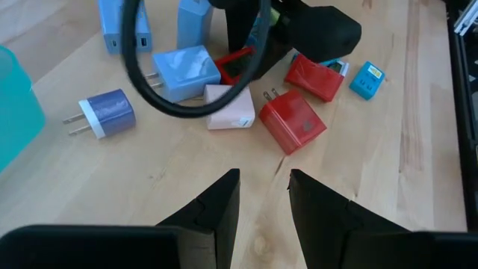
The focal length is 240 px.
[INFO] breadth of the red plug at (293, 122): 49 mm
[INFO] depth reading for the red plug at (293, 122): 241 mm
